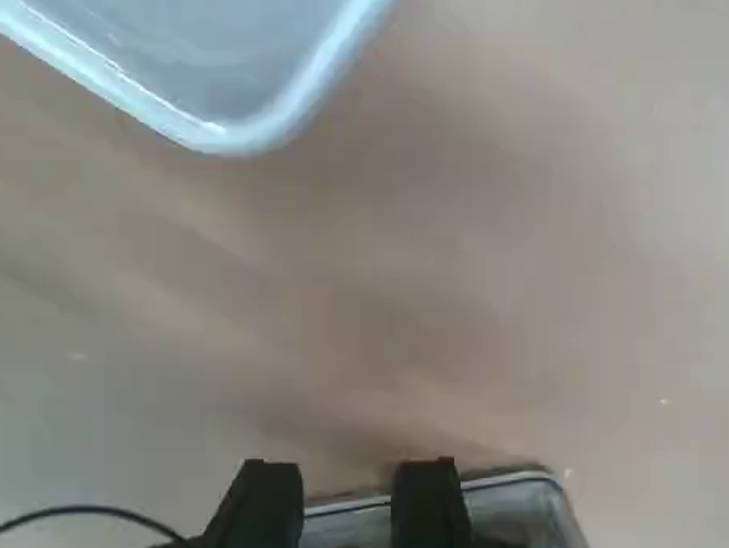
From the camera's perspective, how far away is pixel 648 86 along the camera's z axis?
18.1cm

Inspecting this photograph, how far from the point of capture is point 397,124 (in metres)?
0.186

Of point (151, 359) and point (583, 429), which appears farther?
point (583, 429)

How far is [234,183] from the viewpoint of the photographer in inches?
7.64

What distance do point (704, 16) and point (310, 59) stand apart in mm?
112

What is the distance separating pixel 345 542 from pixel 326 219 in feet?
0.444

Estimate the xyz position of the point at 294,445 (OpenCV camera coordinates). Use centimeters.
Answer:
(-2.8, 7.0, 24.9)

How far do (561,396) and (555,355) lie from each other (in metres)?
0.021

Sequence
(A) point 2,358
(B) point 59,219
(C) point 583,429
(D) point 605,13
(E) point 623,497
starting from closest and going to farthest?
(D) point 605,13 → (B) point 59,219 → (A) point 2,358 → (C) point 583,429 → (E) point 623,497

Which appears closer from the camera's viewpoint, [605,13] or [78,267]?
[605,13]

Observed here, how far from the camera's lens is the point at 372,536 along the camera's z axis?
9.68 inches

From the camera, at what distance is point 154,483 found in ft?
0.846

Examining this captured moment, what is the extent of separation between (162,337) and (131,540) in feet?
0.378

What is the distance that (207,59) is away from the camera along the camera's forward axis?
0.175 m

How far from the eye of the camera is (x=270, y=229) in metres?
0.202

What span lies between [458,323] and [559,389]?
2.11 inches

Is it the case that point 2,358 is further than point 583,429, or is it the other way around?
point 583,429

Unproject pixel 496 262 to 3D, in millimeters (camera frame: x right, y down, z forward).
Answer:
(45, -4, 210)

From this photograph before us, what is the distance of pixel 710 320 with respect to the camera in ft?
0.731

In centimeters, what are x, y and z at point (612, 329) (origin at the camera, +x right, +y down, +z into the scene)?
(9.2, 2.1, 22.4)

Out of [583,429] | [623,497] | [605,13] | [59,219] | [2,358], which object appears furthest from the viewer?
[623,497]

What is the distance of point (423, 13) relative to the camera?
0.561 feet
